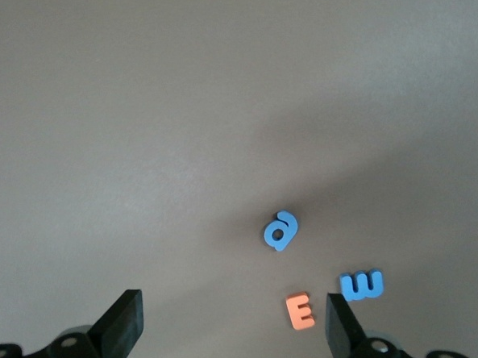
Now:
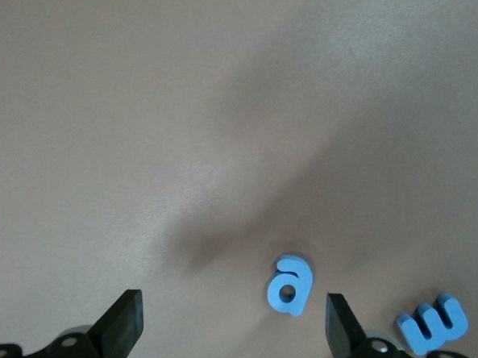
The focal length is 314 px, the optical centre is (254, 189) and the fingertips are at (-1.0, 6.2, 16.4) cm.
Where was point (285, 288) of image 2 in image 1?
[277, 231]
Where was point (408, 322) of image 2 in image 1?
[346, 278]
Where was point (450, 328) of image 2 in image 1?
[371, 289]
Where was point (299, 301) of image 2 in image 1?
[283, 242]
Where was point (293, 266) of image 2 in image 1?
[287, 218]
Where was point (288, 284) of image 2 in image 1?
[280, 228]
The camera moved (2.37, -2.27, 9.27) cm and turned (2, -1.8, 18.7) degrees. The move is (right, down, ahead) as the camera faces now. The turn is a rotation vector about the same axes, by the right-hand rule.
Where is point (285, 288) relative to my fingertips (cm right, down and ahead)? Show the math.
Match in image 1: (277, 231)
Lens distortion: small
Corrected for the turn = (277, 231) rotated by (-2, 1.8, -18.7) degrees = (301, 231)
Shift in y = 231 - 288 = -57 px
Pixels from centre = 231 - 189 = 42 px
Depth = (focal length * move down - pixels from centre * move ahead) / shift = (314 * (-2.27) - 42 * 9.27) / (-57) = (-712.78 - 389.34) / (-57) = -1102.12 / (-57) = 19.3 cm
Right of the camera = (x - centre x) * depth / focal length = (285 - 254) * 19.3 / 314 = 1.9 cm
Down from the camera = (y - centre y) * depth / focal length = (288 - 189) * 19.3 / 314 = 6.1 cm
From the fingertips = (right, down, depth) - fingertips = (1.9, 6.1, 19.3) - (-1.0, 6.2, 16.4) = (2.9, -0.1, 2.9) cm
Between the fingers? no
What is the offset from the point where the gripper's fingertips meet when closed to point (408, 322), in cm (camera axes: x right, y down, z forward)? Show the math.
Match in image 1: (346, 278)
Lens distortion: small
Corrected for the turn = (346, 278) rotated by (-2, 1.8, -18.7) degrees = (384, 254)
Shift in y = 254 - 322 = -68 px
Pixels from centre = 254 - 189 = 65 px
Depth = (focal length * move down - pixels from centre * move ahead) / shift = (314 * (-2.27) - 65 * 9.27) / (-68) = (-712.78 - 602.55) / (-68) = -1315.33 / (-68) = 19.3 cm
Right of the camera ~ 9.7 cm
Down from the camera ~ 8.3 cm
From the fingertips = (right, down, depth) - fingertips = (9.7, 8.3, 19.3) - (-1.0, 6.2, 16.4) = (10.7, 2.1, 2.9) cm
Between the fingers? no
